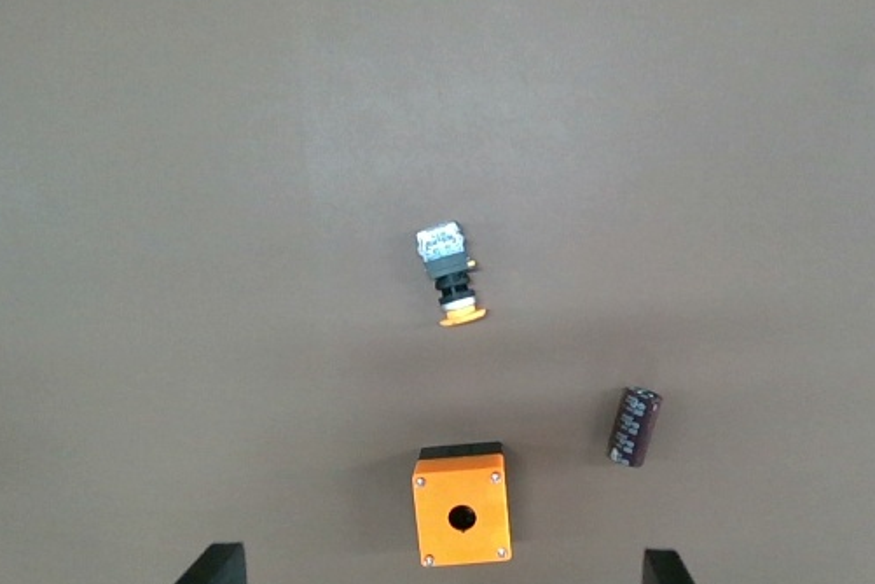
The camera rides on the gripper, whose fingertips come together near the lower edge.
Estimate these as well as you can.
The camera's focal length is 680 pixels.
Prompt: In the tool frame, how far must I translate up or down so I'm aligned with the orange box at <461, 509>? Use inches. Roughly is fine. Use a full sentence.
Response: The up/down offset of the orange box at <461, 509> from the tool axis, in the gripper's frame, is 5in down.

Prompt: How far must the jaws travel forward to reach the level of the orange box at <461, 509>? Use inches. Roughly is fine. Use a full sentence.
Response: To be level with the orange box at <461, 509>, the gripper must still advance 15in.

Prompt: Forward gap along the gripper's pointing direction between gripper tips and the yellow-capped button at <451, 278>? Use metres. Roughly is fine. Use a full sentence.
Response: The approach depth from the fingertips to the yellow-capped button at <451, 278> is about 0.38m.

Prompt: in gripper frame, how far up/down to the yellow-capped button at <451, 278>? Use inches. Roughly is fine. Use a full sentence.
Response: For the arm to point straight at the yellow-capped button at <451, 278>, its up/down shift in the tool frame is 2in up.

